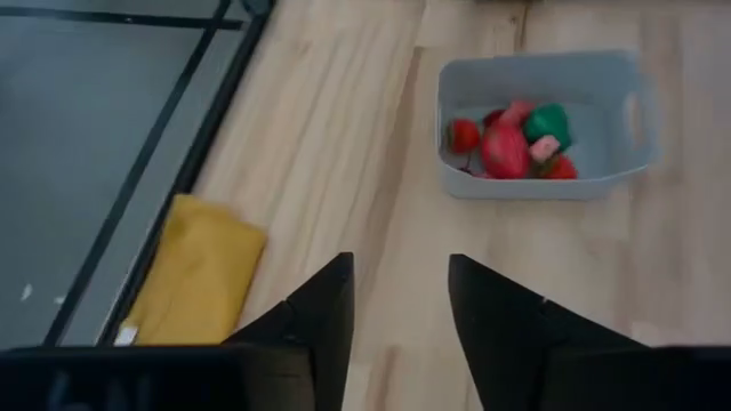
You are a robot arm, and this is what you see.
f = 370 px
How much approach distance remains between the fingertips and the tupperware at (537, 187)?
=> 0.265 m from the fingertips.
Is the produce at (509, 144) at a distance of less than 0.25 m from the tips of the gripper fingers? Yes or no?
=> No
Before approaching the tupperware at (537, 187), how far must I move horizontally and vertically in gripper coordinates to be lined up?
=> Move the gripper 0.162 m right and 0.053 m down.
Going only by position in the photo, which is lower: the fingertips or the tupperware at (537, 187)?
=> In the photo, the fingertips appear lower than the tupperware at (537, 187).
